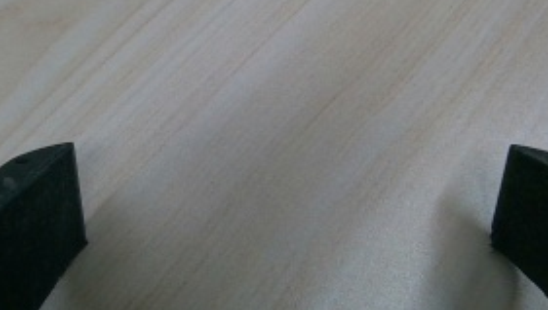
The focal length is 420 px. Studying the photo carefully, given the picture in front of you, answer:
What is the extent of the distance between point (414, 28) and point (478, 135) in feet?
0.121

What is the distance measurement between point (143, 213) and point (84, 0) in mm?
70

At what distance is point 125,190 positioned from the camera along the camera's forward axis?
0.101m

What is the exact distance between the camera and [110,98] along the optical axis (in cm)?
11.0

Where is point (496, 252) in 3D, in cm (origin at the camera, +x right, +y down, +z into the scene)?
(5.1, 2.2, 10.1)

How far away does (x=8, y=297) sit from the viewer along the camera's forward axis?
62 mm

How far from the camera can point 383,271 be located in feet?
0.320

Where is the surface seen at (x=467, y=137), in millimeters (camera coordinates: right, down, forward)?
(50, -5, 112)

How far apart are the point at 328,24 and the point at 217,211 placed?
64 millimetres

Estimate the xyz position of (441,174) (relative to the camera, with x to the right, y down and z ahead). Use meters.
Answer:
(0.041, 0.005, 0.108)

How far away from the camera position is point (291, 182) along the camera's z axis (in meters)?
0.105

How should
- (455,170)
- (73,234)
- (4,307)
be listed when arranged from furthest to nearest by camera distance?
(455,170) > (73,234) > (4,307)

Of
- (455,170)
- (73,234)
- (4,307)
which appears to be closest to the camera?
(4,307)

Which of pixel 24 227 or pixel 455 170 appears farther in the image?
pixel 455 170

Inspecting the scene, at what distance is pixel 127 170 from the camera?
10.3 cm

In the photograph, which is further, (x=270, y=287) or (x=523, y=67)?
(x=523, y=67)

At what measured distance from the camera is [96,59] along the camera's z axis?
0.115 meters

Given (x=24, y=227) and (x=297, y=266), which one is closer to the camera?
(x=24, y=227)

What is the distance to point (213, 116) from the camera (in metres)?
0.110

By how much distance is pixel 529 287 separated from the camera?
99mm

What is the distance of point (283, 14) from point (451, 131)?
57 millimetres

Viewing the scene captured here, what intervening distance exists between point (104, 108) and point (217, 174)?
0.036 metres

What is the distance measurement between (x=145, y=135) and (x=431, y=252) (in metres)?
0.074
